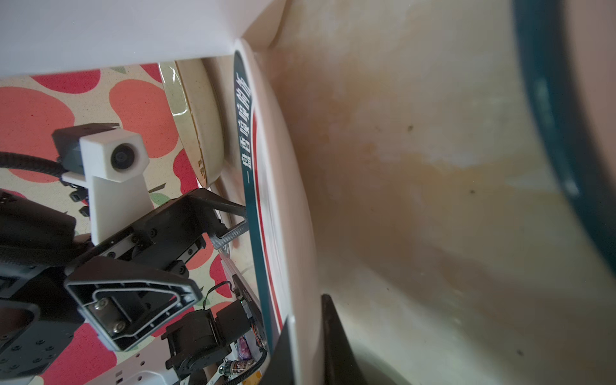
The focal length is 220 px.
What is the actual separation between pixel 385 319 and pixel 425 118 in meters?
0.095

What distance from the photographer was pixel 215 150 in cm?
22.0

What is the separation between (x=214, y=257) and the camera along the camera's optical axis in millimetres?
737

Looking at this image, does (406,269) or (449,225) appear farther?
(406,269)

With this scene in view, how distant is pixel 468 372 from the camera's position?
0.081 m

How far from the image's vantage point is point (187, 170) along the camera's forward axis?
0.651 metres

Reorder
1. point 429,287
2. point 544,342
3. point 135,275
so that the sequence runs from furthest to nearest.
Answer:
1. point 135,275
2. point 429,287
3. point 544,342

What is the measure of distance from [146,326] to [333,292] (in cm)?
13.4

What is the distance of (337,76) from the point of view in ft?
0.266

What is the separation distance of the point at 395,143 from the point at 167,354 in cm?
47.9

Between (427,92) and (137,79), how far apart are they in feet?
2.396

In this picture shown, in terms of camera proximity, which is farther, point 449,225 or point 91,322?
point 91,322

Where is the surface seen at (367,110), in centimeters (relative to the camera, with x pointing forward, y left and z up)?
(7.5, -2.1, 2.7)

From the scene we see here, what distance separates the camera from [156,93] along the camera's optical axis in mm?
581

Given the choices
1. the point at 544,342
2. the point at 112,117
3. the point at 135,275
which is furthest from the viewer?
the point at 112,117

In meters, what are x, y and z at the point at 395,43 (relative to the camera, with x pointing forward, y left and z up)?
(0.060, -0.025, 0.040)

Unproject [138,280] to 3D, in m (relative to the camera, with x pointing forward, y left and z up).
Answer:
(0.142, 0.108, -0.052)

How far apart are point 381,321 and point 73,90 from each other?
2.443 ft

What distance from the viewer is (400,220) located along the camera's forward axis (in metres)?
0.082

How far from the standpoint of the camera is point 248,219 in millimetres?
200

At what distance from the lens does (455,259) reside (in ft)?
0.229

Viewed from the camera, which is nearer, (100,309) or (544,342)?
(544,342)
